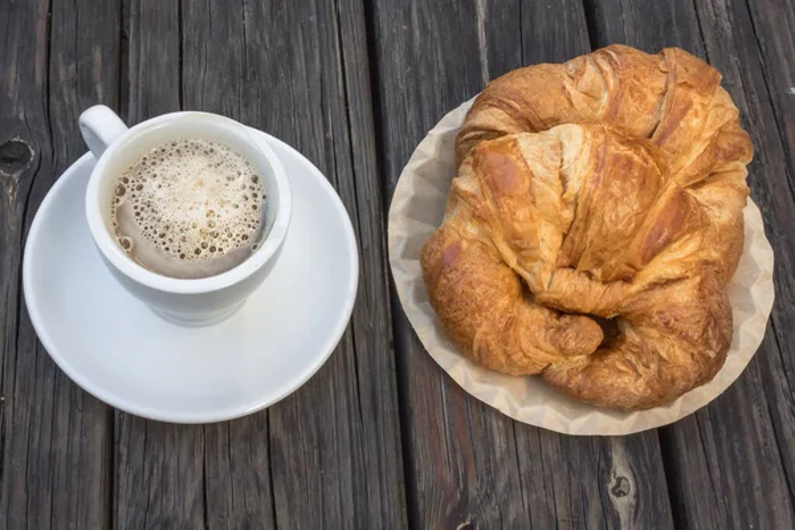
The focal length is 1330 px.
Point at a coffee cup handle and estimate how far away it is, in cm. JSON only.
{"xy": [100, 127], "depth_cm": 58.1}
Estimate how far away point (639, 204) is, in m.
0.63
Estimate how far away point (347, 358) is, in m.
0.70
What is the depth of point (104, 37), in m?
0.75
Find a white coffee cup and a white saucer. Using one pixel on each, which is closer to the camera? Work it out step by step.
White coffee cup: at (167, 288), depth ≈ 56.3 cm
White saucer: at (179, 353), depth ≈ 63.2 cm
Depths: 56.3 < 63.2
Answer: white coffee cup
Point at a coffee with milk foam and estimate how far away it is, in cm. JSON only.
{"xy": [190, 208], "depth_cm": 58.8}
